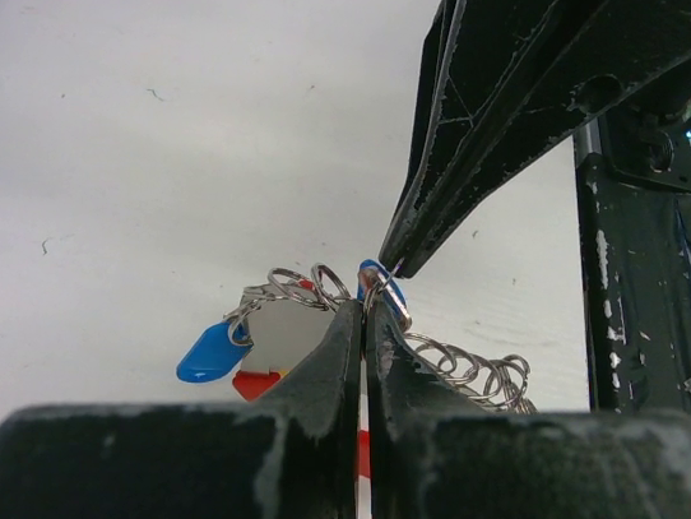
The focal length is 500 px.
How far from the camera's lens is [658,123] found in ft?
1.226

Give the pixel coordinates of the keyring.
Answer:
[469, 371]

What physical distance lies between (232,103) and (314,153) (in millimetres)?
73

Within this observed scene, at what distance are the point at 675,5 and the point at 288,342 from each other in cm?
14.3

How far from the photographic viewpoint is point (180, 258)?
28.1 centimetres

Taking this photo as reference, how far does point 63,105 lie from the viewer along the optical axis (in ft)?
1.097

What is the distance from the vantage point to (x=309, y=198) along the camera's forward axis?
314 millimetres

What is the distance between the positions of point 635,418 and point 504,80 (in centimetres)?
8.6

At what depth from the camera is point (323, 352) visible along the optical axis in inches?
4.05

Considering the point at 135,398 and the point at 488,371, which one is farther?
the point at 488,371

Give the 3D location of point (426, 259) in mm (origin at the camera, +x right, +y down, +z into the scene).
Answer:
(24, 0, 144)

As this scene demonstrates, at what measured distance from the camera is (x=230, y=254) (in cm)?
28.5

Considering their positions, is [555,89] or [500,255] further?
[500,255]

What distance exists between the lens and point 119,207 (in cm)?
29.5

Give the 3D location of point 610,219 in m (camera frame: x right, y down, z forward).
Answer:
(0.181, -0.027, 0.329)

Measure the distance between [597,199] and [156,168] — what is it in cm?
29.6

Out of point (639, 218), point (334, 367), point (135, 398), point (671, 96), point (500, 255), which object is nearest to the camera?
point (334, 367)

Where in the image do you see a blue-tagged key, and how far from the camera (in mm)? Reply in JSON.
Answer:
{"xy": [213, 351], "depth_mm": 197}

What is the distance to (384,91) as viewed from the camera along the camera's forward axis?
0.381 m
